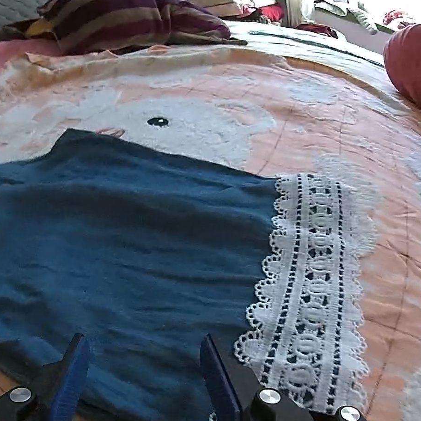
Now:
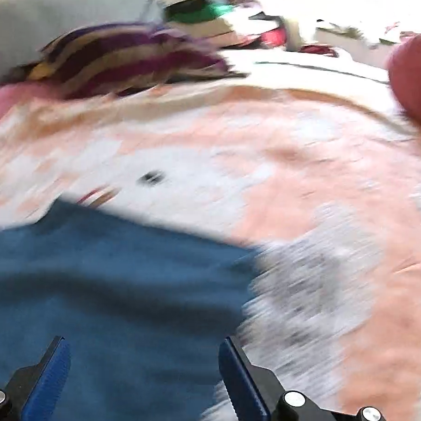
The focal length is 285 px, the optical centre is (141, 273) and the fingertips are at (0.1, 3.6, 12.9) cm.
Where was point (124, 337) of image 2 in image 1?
[146, 246]
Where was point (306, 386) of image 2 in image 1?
[327, 293]
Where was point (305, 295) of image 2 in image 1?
[321, 216]
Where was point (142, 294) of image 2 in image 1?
[162, 209]
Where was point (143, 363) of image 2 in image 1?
[170, 271]
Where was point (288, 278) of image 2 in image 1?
[304, 201]
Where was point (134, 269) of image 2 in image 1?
[152, 189]
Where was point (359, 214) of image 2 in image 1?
[358, 166]
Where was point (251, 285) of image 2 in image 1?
[272, 205]
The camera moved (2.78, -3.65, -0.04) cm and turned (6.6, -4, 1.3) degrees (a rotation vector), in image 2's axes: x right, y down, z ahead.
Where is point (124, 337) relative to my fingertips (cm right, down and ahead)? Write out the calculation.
Same point in image 1: (146, 246)
Lens distortion: small
Corrected for the turn = (146, 246) rotated by (-6.6, 4, -1.3) degrees = (166, 279)
Parallax in y = 279 - 337 = -58 px
Pixels from centre = 279 - 273 = 6 px
Depth = (focal length * move down - pixels from centre * move ahead) / parallax = (285 * (-3.65) - 6 * (-0.04)) / (-58) = (-1040.25 - (-0.24)) / (-58) = -1040.01 / (-58) = 17.9 cm
Right of the camera = (x - centre x) * depth / focal length = (124 - 141) * 17.9 / 285 = -1.1 cm
Down from the camera = (y - centre y) * depth / focal length = (337 - 273) * 17.9 / 285 = 4.0 cm
Offset = (right, down, depth) - fingertips = (-1.1, 4.0, 17.9) - (0.1, 3.6, 12.9) = (-1.2, 0.4, 5.0) cm
Between the fingers? no
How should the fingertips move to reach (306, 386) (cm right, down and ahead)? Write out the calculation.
Same point in image 1: (327, 293)
Lens distortion: too large to triangulate
Estimated depth ≈ 12.6 cm
Right of the camera ≈ 8.9 cm
Down from the camera ≈ 6.1 cm
Offset = (right, down, depth) - fingertips = (8.9, 6.1, 12.6) - (0.1, 3.6, 12.9) = (8.8, 2.5, -0.3) cm
Between the fingers? no
